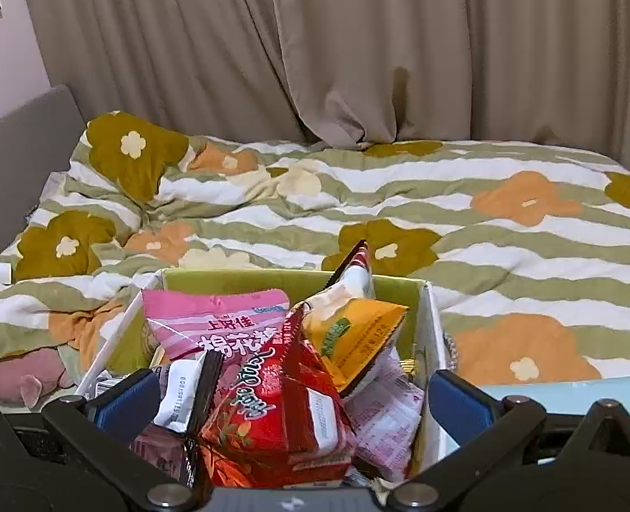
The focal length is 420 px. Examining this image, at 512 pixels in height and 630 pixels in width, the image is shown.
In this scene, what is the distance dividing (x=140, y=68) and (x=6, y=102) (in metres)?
0.516

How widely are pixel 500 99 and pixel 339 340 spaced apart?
132.1 centimetres

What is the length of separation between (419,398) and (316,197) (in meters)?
0.823

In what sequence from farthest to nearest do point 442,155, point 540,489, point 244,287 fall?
point 442,155, point 244,287, point 540,489

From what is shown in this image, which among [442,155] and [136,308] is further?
[442,155]

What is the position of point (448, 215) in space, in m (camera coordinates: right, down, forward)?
(0.307, -0.094, 0.933)

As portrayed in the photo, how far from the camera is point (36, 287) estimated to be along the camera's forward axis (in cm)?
72.9

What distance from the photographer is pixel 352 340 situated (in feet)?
0.777

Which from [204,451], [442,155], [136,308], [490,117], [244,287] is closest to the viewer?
[204,451]

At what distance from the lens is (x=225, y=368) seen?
22.4 cm

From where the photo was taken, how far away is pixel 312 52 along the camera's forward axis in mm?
1169

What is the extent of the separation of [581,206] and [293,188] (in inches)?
29.31

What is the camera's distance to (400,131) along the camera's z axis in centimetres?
134.3

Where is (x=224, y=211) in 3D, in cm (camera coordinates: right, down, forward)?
(-23.3, -11.7, 106.8)

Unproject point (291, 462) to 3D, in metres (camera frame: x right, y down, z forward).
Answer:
(-0.010, 0.092, 0.172)

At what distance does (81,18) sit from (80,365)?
4.136 feet

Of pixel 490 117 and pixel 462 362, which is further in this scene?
pixel 490 117

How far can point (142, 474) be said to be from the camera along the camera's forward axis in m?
0.060

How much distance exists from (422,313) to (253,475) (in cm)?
20.5

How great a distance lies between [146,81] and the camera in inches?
53.56

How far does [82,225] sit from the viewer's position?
97.0 centimetres

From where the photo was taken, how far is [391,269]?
32.15 inches

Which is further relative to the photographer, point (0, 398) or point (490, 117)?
point (490, 117)
